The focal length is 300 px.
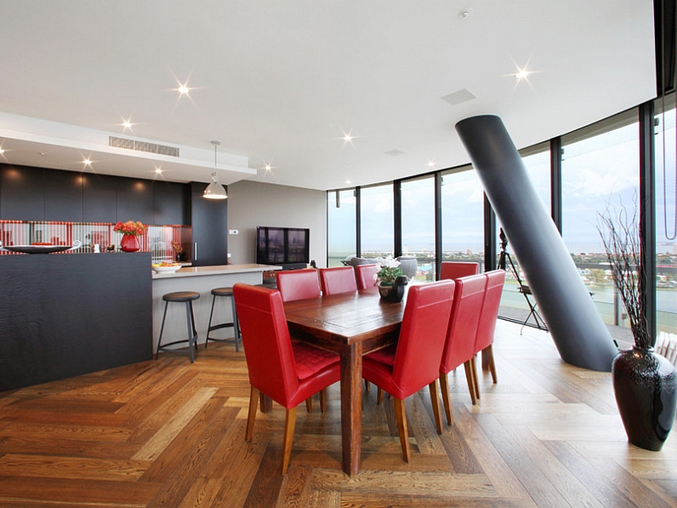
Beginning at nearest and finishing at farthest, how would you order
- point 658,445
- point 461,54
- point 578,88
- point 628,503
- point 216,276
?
point 628,503, point 658,445, point 461,54, point 578,88, point 216,276

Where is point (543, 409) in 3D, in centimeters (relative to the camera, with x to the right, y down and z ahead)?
(154, 118, 235)

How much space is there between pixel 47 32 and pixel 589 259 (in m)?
5.78

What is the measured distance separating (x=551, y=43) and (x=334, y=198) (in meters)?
6.39

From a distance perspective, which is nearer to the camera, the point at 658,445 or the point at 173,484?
the point at 173,484

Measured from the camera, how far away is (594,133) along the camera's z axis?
3.80m

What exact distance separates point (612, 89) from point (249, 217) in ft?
20.6

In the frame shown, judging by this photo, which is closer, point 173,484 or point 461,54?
point 173,484

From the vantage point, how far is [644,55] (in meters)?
2.44

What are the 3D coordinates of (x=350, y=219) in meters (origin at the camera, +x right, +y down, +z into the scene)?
(0.31, -0.92, 8.12)

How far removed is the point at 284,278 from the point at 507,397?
2.10 meters

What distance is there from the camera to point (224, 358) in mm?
3284

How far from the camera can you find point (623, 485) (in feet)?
5.29

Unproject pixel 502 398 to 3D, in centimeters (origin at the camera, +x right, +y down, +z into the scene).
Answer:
(133, 118, 251)

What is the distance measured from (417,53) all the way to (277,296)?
2.13 metres

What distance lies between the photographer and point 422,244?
6403 millimetres

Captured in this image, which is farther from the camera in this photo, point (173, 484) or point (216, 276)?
point (216, 276)

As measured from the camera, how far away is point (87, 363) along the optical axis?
2.78 metres

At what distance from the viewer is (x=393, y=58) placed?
2.39 m

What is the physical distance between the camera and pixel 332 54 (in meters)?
2.31

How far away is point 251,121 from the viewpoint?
3.51m

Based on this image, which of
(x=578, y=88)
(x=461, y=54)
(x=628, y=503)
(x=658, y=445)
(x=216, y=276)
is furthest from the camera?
(x=216, y=276)

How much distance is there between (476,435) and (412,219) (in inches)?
199
